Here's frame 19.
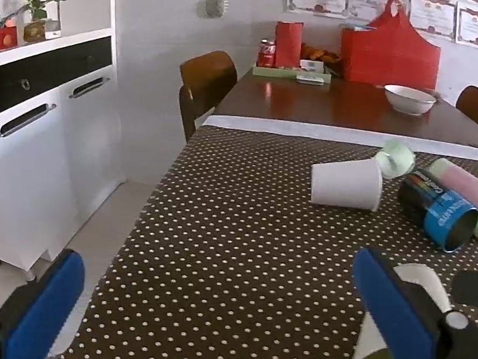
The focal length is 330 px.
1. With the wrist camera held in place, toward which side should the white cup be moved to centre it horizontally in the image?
Left.
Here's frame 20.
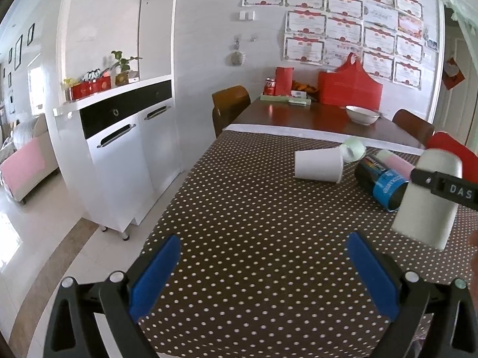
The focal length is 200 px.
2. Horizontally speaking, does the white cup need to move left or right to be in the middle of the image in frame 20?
Left.
